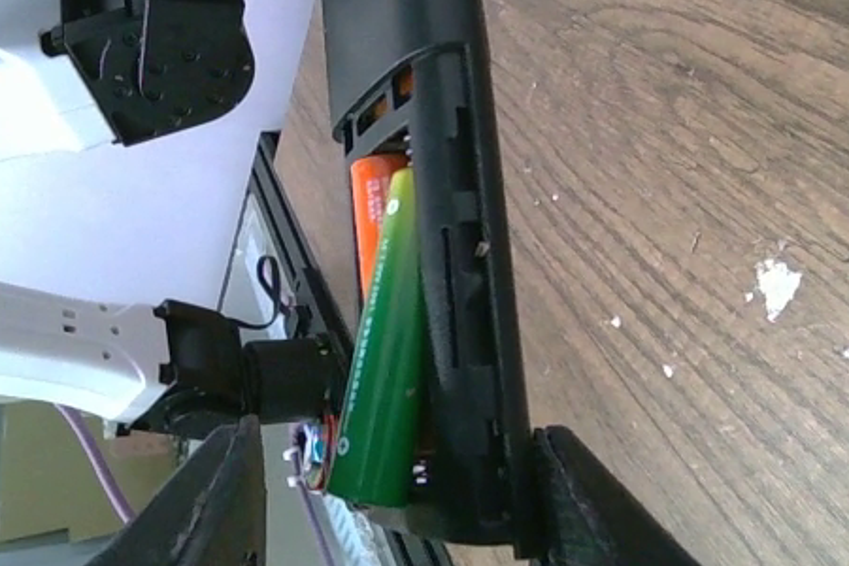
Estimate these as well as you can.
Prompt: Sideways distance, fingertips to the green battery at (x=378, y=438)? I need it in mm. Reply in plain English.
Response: My estimate is 5 millimetres left.

